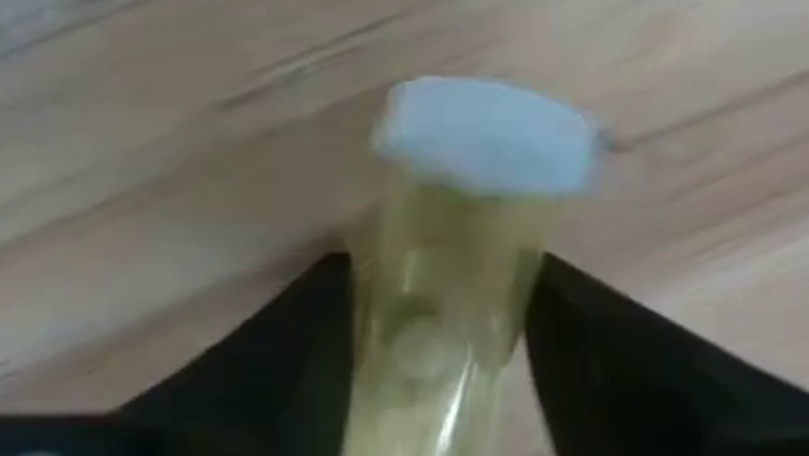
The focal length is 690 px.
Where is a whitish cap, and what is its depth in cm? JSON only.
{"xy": [488, 135], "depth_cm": 9.3}
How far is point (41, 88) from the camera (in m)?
0.087
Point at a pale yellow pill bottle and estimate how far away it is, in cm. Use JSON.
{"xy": [446, 310], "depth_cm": 9.7}
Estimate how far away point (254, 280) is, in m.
0.104
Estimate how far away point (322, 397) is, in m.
0.079
